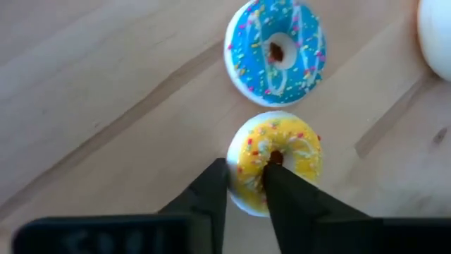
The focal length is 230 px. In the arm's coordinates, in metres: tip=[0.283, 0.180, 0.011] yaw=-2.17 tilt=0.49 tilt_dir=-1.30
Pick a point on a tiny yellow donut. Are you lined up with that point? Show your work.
Tiny yellow donut: at (275, 131)
Where the gripper would land: (248, 169)
Error right in the image ≈ 0.013 m
Error up in the image ≈ 0.018 m
Image right, in the arm's axes = (cos(yaw), sin(yaw)) = (cos(-2.17), sin(-2.17)) = (-0.564, -0.826)
Image up, in the arm's axes = (-sin(yaw), cos(yaw)) = (0.826, -0.564)
Move = error right × image right + error up × image up = 0.013 × (-0.564, -0.826) + 0.018 × (0.826, -0.564) = (0.008, -0.021) m
Target = tip + move = (0.283, 0.180) + (0.008, -0.021) = (0.291, 0.159) m
Distance to move = √(0.008² + (-0.021)²) = 0.022 m
Lined up (within 0.02 m)? 0.022 ≥ 0.02, so no
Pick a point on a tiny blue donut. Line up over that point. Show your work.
Tiny blue donut: at (275, 41)
Where the gripper would land: (248, 169)
Error right in the image ≈ 0.016 m
Error up in the image ≈ 0.064 m
Image right, in the arm's axes = (cos(yaw), sin(yaw)) = (cos(-2.17), sin(-2.17)) = (-0.564, -0.826)
Image up, in the arm's axes = (-sin(yaw), cos(yaw)) = (0.826, -0.564)
Move = error right × image right + error up × image up = 0.016 × (-0.564, -0.826) + 0.064 × (0.826, -0.564) = (0.044, -0.049) m
Target = tip + move = (0.283, 0.180) + (0.044, -0.049) = (0.327, 0.131) m
Distance to move = √(0.044² + (-0.049)²) = 0.066 m
Already lined up (within 0.02 m)? 0.066 ≥ 0.02, so no
